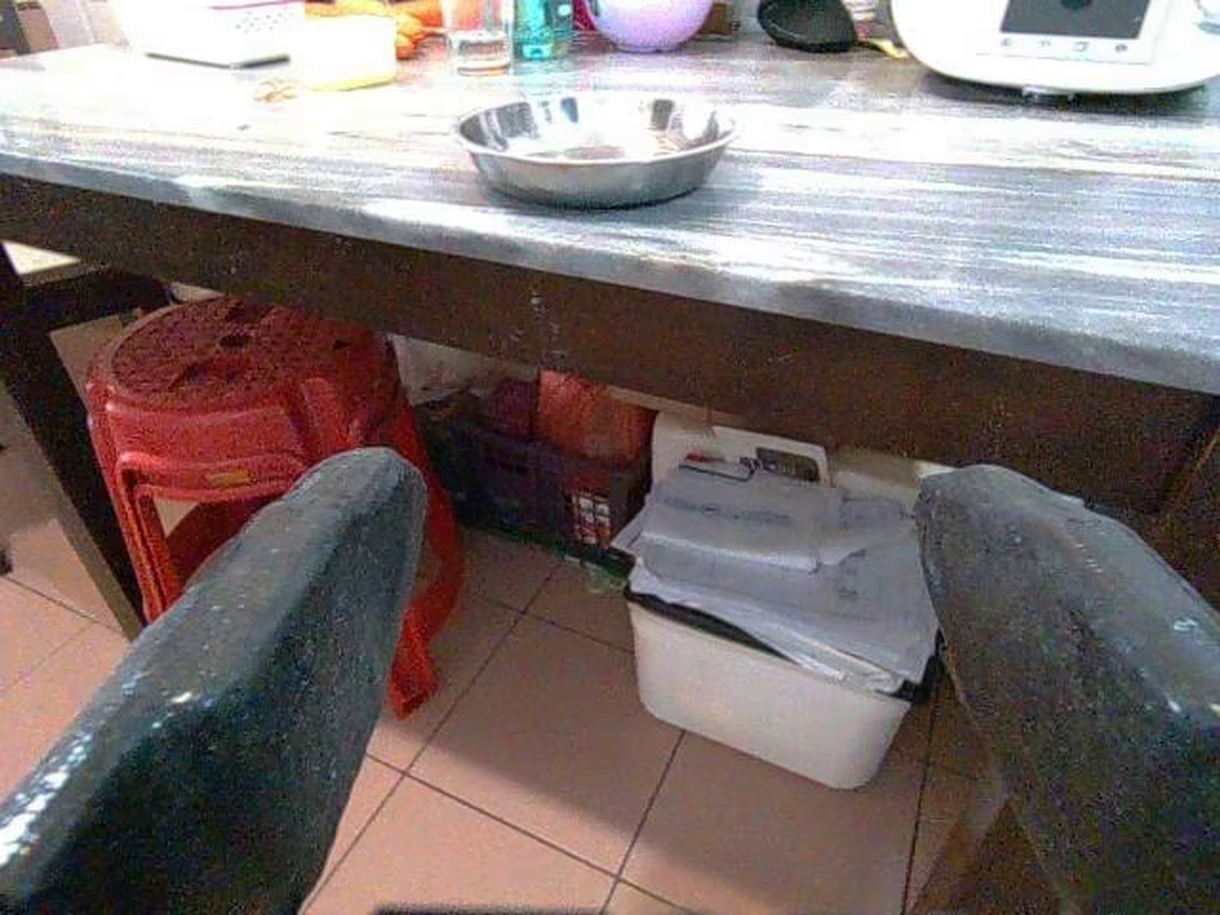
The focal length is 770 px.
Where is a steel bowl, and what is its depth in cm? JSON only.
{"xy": [593, 145], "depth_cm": 46.1}
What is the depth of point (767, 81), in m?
0.67
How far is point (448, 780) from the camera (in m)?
0.91
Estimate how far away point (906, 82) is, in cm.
65.5
